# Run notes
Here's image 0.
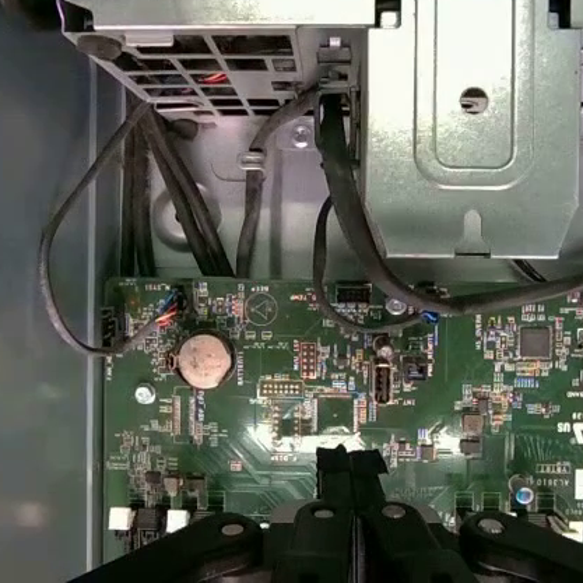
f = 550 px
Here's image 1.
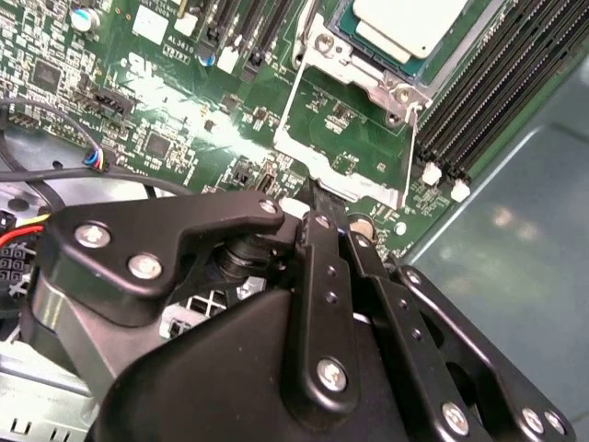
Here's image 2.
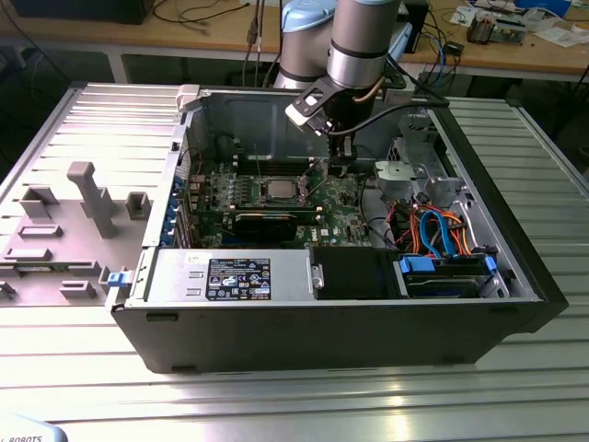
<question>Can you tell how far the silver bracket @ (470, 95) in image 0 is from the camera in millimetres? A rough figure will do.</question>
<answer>125 mm.</answer>
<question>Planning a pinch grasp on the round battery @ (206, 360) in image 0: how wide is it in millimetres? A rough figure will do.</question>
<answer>22 mm.</answer>
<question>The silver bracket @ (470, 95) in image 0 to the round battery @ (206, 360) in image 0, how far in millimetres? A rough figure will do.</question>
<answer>131 mm.</answer>
